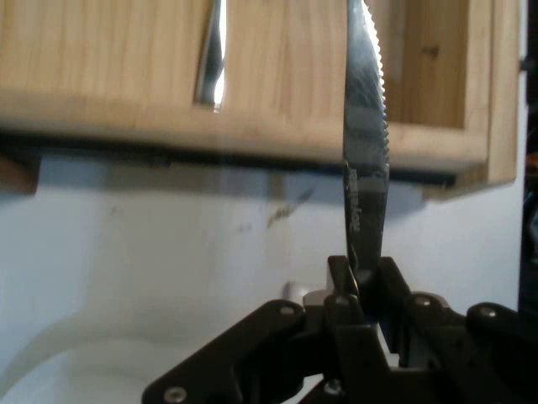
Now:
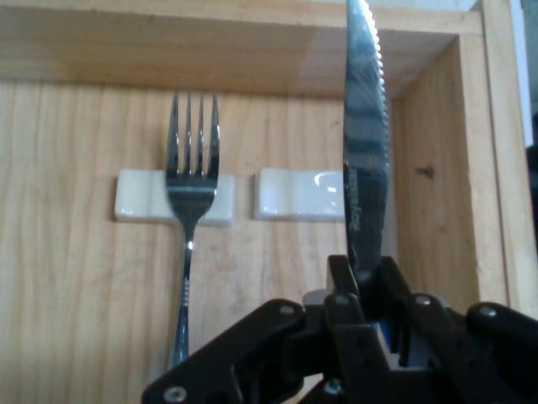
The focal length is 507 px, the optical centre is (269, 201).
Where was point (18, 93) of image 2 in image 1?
out of view
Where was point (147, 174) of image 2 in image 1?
out of view
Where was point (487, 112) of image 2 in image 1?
out of view
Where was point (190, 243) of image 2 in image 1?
out of view
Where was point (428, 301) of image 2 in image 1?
on the gripper
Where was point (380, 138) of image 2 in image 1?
moved
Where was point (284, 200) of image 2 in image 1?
out of view
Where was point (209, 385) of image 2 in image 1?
on the gripper
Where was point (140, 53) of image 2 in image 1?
out of view
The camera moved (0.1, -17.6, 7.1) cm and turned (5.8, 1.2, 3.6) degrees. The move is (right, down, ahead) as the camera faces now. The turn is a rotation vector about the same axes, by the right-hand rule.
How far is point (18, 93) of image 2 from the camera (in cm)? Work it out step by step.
Match in image 1: out of view, so can't triangulate
Depth by eye ~ 34.3 cm
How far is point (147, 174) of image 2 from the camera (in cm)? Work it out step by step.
Match in image 1: out of view, so can't triangulate
Depth by eye ~ 32.1 cm
